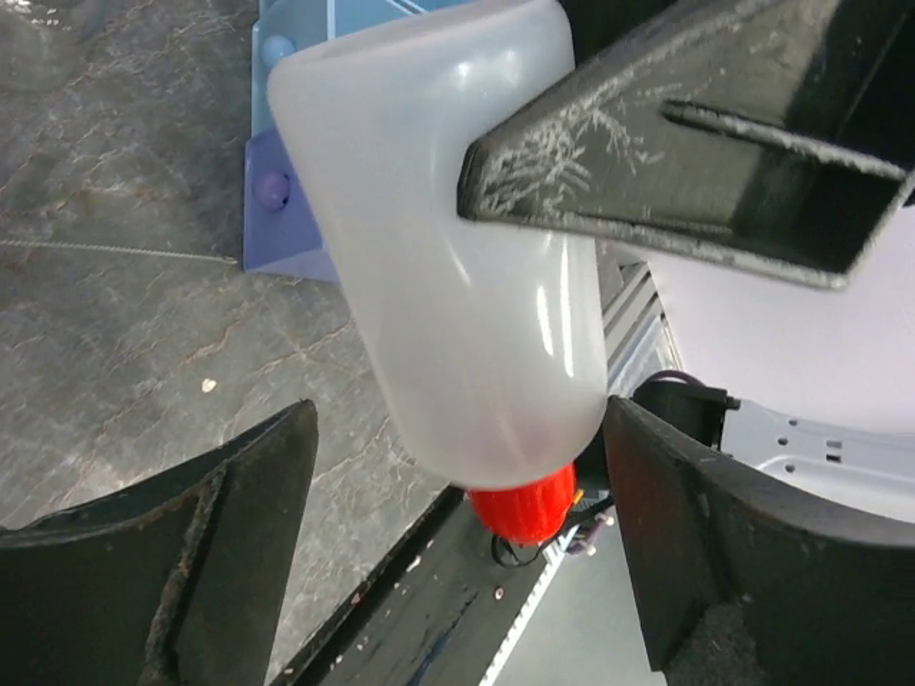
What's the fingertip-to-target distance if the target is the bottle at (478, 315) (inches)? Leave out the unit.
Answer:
1.8
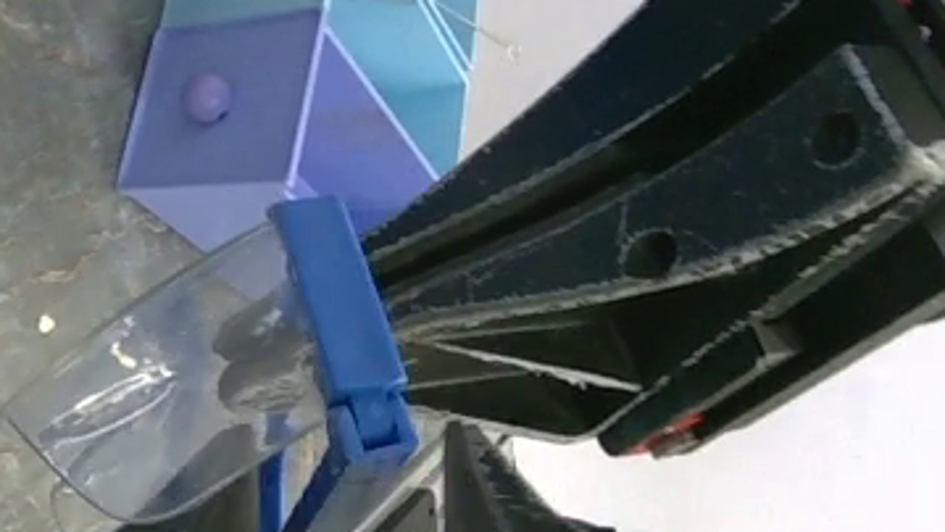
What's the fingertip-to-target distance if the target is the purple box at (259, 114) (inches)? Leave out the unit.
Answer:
9.8
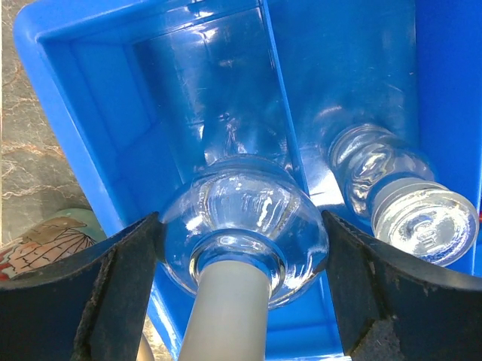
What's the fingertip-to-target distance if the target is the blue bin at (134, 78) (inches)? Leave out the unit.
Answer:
4.0
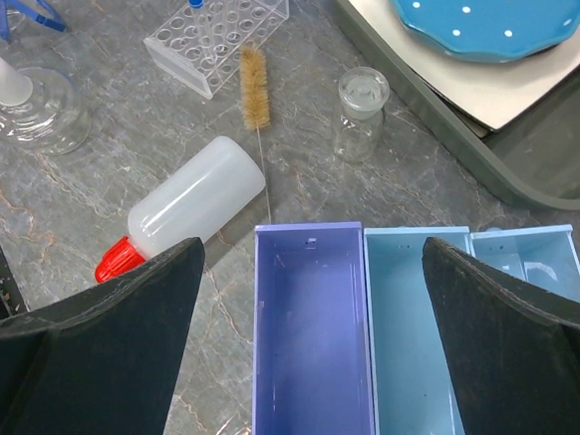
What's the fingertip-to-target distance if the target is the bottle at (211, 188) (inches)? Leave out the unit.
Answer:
7.0
